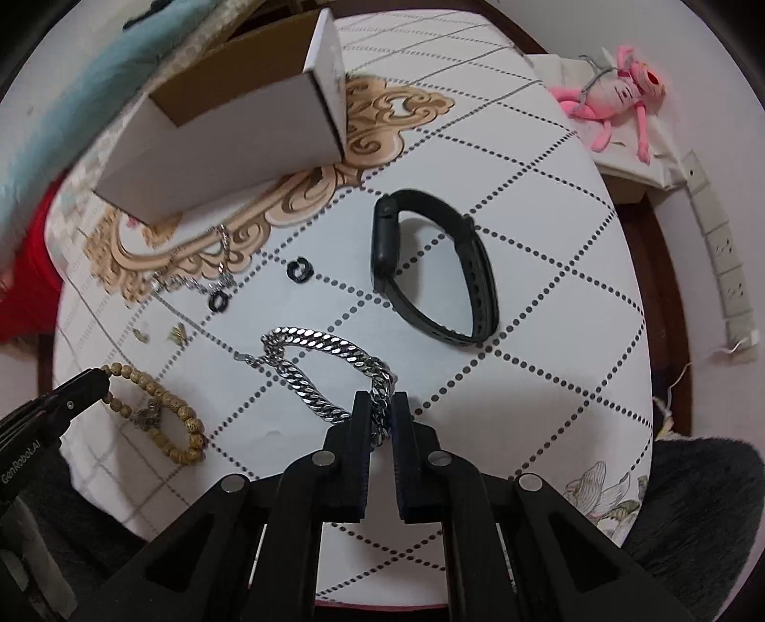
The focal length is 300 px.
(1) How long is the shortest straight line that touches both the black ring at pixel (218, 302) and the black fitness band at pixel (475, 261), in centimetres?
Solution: 9.0 cm
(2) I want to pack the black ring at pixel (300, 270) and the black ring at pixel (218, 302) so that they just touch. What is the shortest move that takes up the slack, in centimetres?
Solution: 4.0 cm
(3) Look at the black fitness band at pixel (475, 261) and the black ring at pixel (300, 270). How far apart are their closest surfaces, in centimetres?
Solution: 4.0 cm
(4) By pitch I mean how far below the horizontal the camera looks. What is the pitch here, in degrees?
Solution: 75°
